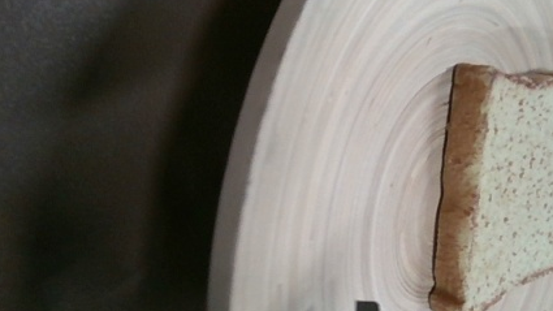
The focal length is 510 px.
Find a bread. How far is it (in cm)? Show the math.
Location: (531, 145)
Opposite edges: (517, 283), (539, 74)
Span in pixels = √((539 - 517)² + (283 - 74)²) = 210 px
Real span ≈ 10.6 cm
Depth = focal length · real span / span in pixels = 510 · 10.6 / 210 = 25.7 cm
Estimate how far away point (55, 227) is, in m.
0.123
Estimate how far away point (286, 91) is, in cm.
11.4
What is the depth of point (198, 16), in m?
0.143
